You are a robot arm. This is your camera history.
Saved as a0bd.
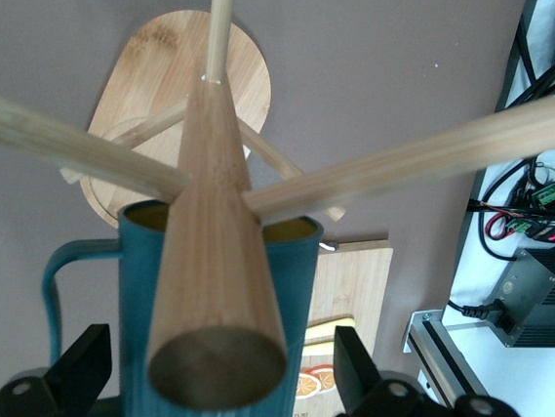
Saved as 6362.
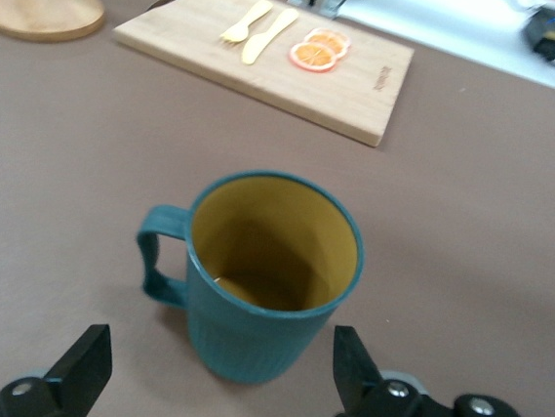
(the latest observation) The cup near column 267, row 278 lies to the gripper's right.
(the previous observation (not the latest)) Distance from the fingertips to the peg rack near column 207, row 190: 96 millimetres.
